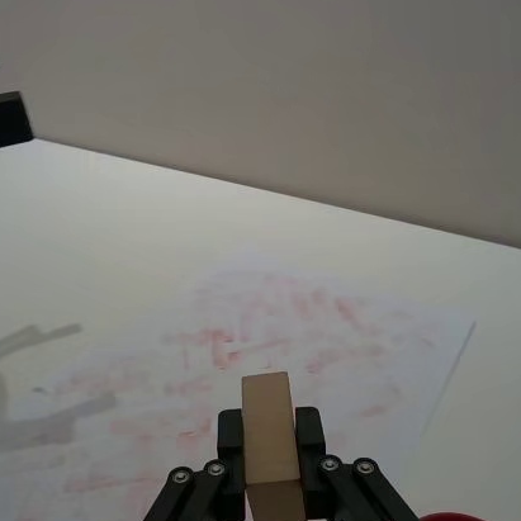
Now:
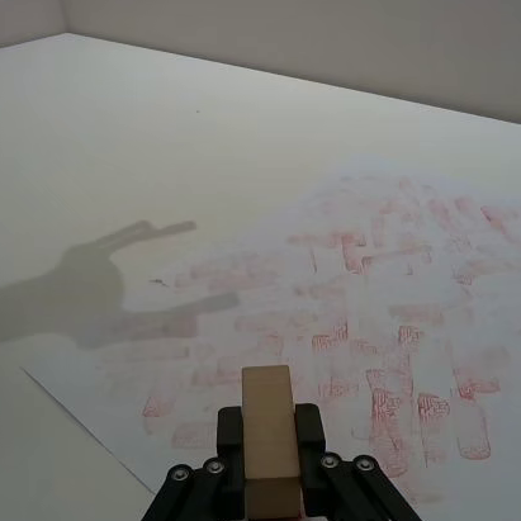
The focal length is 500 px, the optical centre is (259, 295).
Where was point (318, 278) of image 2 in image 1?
[188, 376]
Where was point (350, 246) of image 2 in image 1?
[219, 342]
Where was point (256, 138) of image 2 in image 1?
[143, 237]
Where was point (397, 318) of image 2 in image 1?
hidden
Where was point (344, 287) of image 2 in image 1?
[210, 383]
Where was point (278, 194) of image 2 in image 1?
[158, 294]
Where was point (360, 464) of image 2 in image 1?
on the gripper
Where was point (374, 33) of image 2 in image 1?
[250, 137]
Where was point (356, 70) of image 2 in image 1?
[238, 167]
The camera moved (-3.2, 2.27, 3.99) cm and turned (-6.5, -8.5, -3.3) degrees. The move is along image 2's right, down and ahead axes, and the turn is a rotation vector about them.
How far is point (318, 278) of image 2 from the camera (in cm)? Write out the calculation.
Same point in image 1: (188, 376)
Lens distortion: small
Corrected for the turn = (188, 376) rotated by (6.5, 8.5, 3.3) degrees = (260, 316)
Shift in x = 260 − 318 = -58 px
Pixels from centre = 260 − 259 = 1 px
Depth = (focal length × move right − pixels from centre × move ahead) ÷ shift = (500 × (-3.2) − 1 × 3.99) ÷ (-58) = (-1600 − 3.99) ÷ (-58) = -1603.99 ÷ (-58) = 27.7 cm
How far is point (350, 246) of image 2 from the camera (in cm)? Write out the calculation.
Same point in image 1: (219, 342)
Lens distortion: small
Corrected for the turn = (219, 342) rotated by (6.5, 8.5, 3.3) degrees = (292, 285)
Shift in x = 292 − 350 = -58 px
Pixels from centre = 292 − 259 = 33 px
Depth = (focal length × move right − pixels from centre × move ahead) ÷ shift = (500 × (-3.2) − 33 × 3.99) ÷ (-58) = (-1600 − 131.67) ÷ (-58) = -1731.67 ÷ (-58) = 29.9 cm
